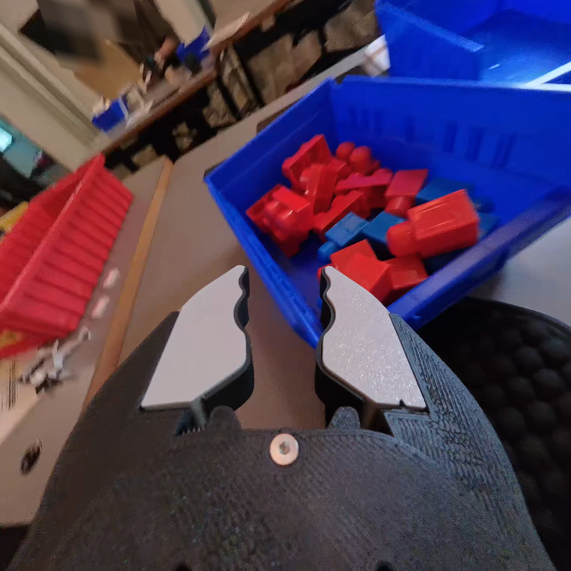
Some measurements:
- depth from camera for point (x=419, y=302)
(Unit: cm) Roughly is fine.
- 15 centimeters.
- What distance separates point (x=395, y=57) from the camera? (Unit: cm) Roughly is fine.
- 38 centimeters.
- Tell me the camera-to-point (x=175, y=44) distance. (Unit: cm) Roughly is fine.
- 181 centimeters.
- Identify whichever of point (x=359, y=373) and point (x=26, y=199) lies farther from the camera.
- Point (x=26, y=199).
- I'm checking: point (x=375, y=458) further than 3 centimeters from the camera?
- Yep.
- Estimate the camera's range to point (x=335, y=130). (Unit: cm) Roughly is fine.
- 34 centimeters.
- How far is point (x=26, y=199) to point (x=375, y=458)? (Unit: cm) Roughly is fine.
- 380 centimeters.
